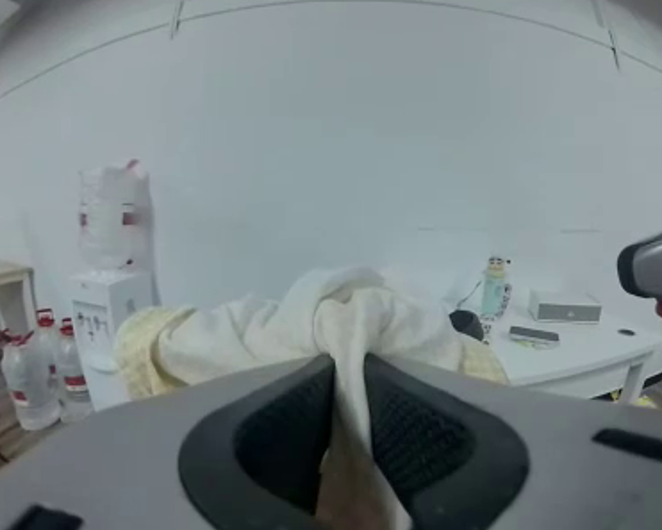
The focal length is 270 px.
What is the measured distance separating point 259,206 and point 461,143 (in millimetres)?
928

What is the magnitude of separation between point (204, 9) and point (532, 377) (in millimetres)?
2041

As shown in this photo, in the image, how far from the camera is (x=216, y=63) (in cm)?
102.2

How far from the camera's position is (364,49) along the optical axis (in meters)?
0.963

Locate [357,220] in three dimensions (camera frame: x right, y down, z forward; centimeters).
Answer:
(11.2, -18.7, 111.9)

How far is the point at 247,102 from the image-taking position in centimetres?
105.2

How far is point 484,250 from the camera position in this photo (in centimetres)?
109.9

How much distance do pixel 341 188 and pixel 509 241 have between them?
0.799 meters

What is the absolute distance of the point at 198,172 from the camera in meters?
1.130

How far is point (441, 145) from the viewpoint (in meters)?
1.026

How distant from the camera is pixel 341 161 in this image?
3.527 ft

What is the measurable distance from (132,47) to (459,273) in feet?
6.899

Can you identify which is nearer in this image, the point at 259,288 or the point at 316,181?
the point at 316,181

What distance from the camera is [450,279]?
1137mm

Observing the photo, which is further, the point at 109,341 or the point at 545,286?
the point at 545,286

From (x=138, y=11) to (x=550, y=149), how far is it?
7.871ft

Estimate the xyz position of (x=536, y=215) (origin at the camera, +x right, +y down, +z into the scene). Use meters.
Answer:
(0.950, -0.207, 1.045)

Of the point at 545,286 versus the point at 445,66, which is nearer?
the point at 445,66

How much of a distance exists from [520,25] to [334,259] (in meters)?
1.522

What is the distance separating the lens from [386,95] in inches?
39.43

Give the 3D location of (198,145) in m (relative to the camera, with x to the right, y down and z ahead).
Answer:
(-0.621, -0.539, 1.106)
